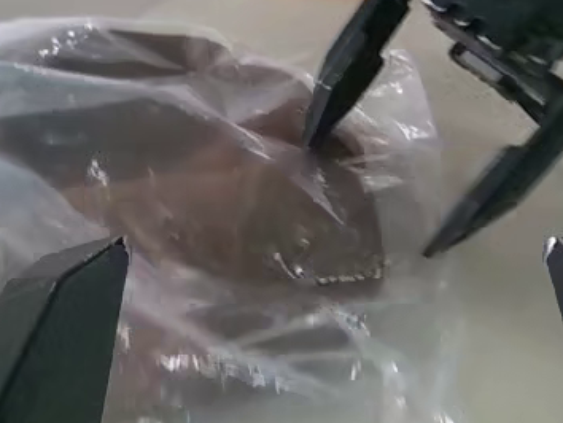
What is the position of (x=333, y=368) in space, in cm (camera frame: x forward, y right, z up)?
(19.1, 1.6, -4.8)

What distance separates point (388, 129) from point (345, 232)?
0.288 feet

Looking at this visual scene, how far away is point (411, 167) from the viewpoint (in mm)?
278

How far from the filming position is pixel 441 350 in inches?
7.87

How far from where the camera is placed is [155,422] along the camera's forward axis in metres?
0.173

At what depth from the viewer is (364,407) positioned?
0.182 m

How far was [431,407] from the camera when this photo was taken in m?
0.183

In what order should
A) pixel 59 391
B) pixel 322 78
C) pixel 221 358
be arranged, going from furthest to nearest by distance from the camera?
pixel 322 78, pixel 221 358, pixel 59 391

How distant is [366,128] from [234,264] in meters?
0.117

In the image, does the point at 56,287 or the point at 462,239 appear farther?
the point at 462,239

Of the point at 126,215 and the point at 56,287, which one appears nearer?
the point at 56,287

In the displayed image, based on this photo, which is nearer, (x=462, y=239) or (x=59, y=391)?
(x=59, y=391)

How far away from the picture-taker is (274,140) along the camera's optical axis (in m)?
0.257

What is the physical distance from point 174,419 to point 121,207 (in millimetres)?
64

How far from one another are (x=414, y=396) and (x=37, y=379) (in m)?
0.140

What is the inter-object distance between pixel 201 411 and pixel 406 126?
0.181m

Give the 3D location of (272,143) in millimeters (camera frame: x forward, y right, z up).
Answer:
(253, -3, 27)

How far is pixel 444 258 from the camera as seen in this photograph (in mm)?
234

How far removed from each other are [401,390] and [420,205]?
94 mm

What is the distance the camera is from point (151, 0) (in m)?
0.438

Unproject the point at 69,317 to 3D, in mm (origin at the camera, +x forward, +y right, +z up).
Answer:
(77, -26, -13)

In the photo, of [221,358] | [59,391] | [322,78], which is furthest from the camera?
[322,78]

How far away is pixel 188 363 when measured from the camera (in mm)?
179
